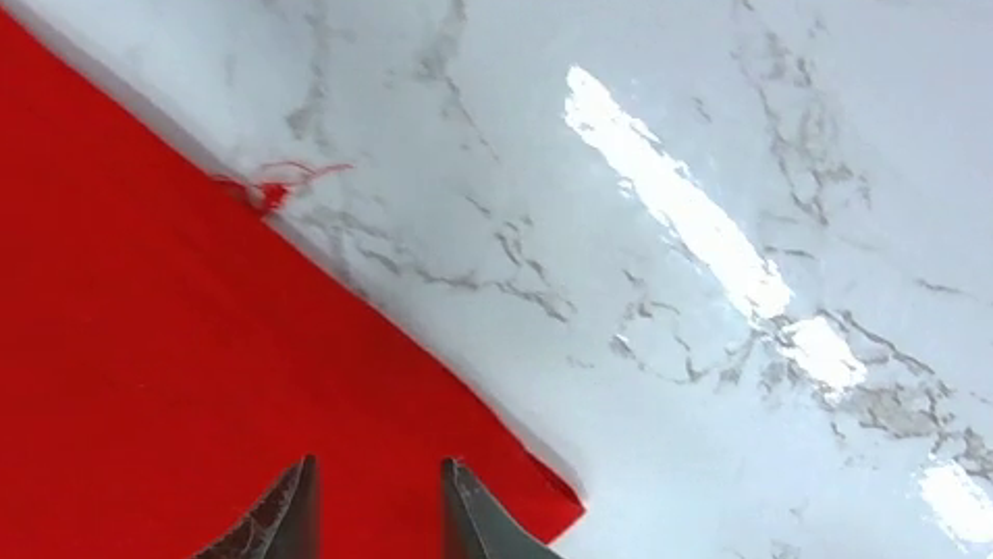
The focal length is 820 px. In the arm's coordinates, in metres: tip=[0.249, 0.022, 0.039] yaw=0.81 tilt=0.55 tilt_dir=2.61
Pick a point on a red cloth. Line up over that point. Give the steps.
Red cloth: pixel (28, 358)
Going straight down, the gripper lands at: (396, 418)
Gap right in the image: about -0.083 m
Gap up in the image: about 0.012 m
Image right, in the arm's axes = (cos(yaw), sin(yaw)) = (cos(0.81), sin(0.81)) = (0.689, 0.724)
Image up, in the arm's axes = (-sin(yaw), cos(yaw)) = (-0.724, 0.689)
Move = gap right * image right + gap up * image up = -0.083 * (0.689, 0.724) + 0.012 * (-0.724, 0.689) = (-0.066, -0.052) m
New position = tip + move = (0.249, 0.022) + (-0.066, -0.052) = (0.183, -0.030) m
Distance to move = sqrt((-0.066)^2 + (-0.052)^2) = 0.084 m
Lined up already (within 0.02 m)? 0.084 >= 0.02, so no
